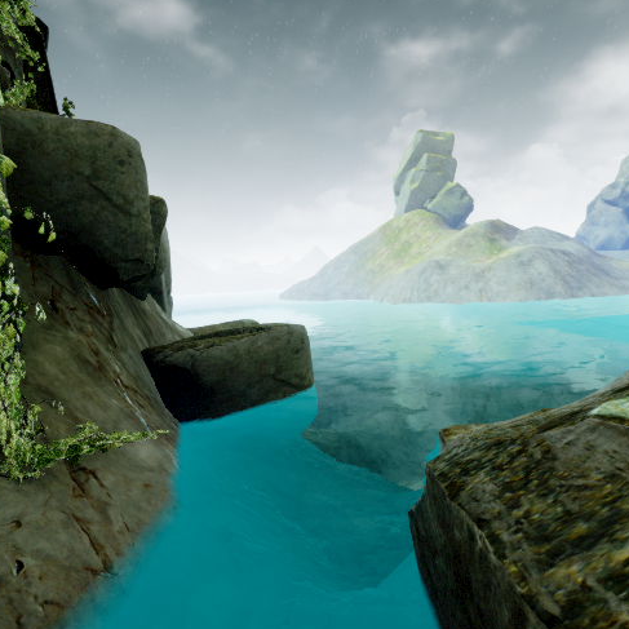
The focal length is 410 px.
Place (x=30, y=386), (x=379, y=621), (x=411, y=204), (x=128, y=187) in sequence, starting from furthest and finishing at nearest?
(x=411, y=204)
(x=128, y=187)
(x=30, y=386)
(x=379, y=621)

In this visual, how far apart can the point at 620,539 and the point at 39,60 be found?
13.2 metres

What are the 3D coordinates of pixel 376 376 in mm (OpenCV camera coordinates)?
(4743, 4687, 31680)

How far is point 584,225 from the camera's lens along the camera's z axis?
61455 mm

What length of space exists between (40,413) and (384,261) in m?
53.5

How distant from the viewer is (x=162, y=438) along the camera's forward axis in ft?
20.7

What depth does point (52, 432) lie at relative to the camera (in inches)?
182

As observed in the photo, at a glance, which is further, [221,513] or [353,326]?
[353,326]

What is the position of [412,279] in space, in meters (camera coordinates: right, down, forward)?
(9.50, -3.43, 39.85)

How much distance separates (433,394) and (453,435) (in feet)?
70.5

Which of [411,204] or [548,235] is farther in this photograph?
[411,204]

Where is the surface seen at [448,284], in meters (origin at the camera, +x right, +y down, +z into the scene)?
(12.04, -2.71, 36.92)

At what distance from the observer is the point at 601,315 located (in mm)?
29972

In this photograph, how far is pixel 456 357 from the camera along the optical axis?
2853cm

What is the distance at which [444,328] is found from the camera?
33.8m

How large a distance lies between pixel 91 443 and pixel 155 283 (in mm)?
10297

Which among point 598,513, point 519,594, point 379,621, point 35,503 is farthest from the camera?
point 35,503

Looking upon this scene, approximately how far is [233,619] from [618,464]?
11.0 feet

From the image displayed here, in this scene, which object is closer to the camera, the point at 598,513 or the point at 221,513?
the point at 598,513

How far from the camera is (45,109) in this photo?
981 centimetres

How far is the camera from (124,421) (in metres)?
5.76

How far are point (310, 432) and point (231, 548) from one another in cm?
1753

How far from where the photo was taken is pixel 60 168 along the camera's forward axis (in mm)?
6328
